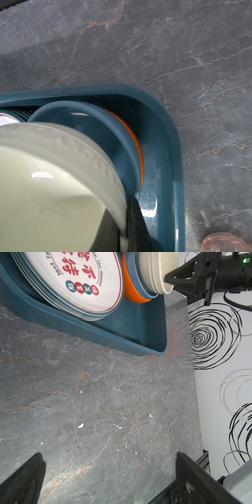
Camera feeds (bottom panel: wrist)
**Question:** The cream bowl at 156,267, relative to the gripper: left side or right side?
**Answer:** To grasp the cream bowl at 156,267, the jaws have to slide right.

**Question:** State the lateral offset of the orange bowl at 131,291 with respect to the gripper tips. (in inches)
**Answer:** The left/right displacement of the orange bowl at 131,291 relative to the tool tip is 1.9 in right.

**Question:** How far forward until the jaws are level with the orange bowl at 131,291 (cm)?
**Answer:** The gripper's remaining advance to be level with the orange bowl at 131,291 is 29.8 cm.

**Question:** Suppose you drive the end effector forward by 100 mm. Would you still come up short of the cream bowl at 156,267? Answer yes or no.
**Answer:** yes

